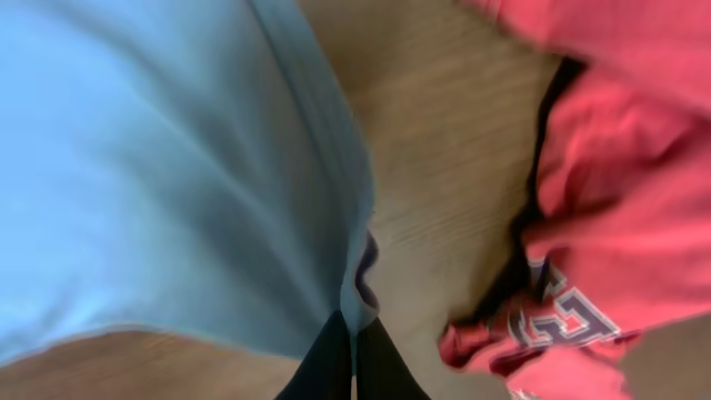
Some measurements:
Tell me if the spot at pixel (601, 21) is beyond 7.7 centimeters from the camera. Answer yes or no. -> yes
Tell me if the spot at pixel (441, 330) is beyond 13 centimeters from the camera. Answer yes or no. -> yes
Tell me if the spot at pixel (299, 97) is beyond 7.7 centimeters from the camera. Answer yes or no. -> yes
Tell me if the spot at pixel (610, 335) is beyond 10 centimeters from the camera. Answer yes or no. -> yes
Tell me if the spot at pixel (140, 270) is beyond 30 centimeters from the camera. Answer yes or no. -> no
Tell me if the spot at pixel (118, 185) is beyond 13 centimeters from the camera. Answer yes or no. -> yes
